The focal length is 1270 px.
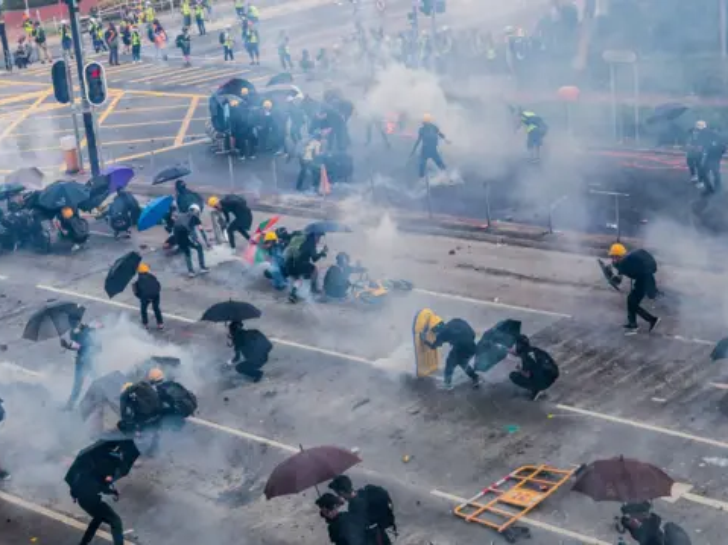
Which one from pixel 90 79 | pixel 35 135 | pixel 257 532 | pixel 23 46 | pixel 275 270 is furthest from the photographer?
pixel 23 46

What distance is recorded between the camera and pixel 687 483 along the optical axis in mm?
13103

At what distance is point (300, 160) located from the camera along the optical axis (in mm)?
26566

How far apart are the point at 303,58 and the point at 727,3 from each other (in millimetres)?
13631

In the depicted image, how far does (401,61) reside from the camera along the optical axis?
127 ft

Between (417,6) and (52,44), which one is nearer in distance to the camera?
(417,6)

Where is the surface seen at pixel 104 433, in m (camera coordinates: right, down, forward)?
(-3.21, 1.99, 15.57)

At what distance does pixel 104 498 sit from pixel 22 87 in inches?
1277

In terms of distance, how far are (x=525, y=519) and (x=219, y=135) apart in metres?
19.7

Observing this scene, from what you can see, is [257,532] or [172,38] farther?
[172,38]

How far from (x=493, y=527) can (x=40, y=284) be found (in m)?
12.0

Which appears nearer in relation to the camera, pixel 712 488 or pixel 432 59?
pixel 712 488

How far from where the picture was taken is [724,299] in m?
18.1

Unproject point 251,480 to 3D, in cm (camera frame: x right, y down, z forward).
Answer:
(-125, 232, 1409)

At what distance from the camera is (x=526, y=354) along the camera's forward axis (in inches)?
599

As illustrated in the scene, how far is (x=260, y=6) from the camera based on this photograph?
56.3 metres

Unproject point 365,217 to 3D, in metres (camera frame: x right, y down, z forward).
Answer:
(0.03, -1.04, 24.10)

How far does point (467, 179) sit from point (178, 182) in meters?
6.59

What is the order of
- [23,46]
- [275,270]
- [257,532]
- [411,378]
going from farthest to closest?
[23,46]
[275,270]
[411,378]
[257,532]

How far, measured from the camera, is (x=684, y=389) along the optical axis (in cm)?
1535

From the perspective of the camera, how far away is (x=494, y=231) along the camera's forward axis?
2253cm

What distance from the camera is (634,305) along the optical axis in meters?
17.2

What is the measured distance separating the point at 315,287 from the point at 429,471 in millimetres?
6497
